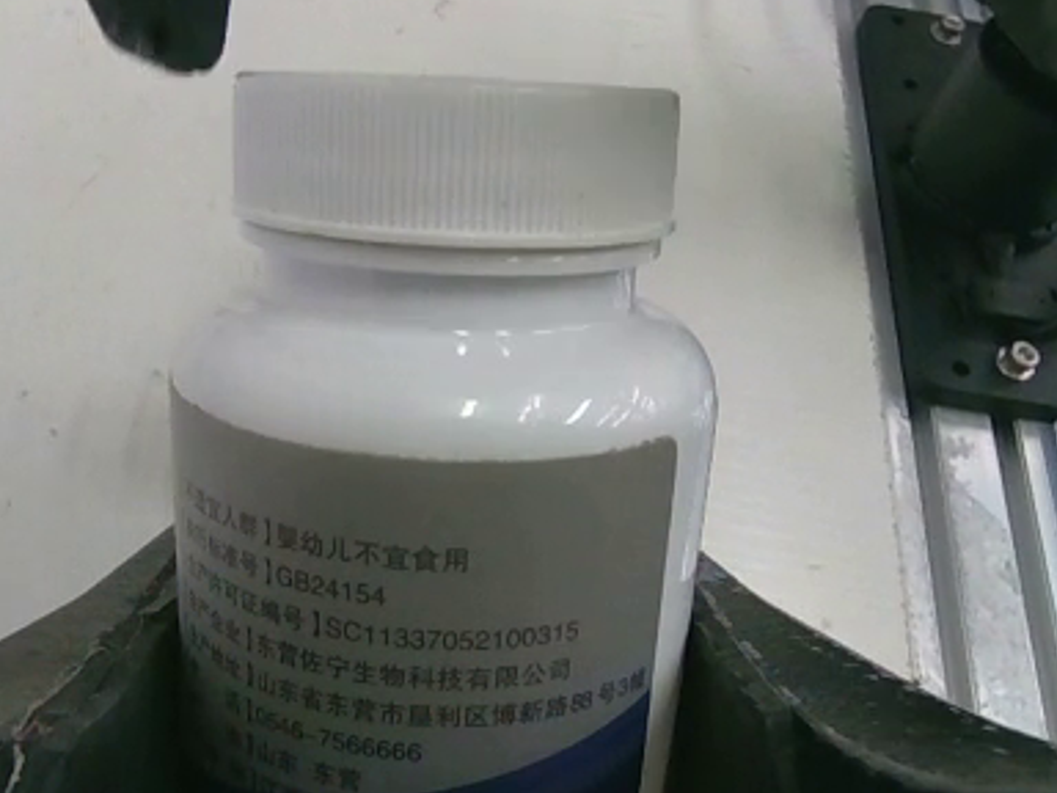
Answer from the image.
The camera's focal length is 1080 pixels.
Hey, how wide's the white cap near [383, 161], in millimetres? 12 mm
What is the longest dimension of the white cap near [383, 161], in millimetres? 36 mm
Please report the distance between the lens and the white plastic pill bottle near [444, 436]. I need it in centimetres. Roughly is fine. 8 cm
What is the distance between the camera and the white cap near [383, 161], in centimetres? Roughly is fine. 8 cm
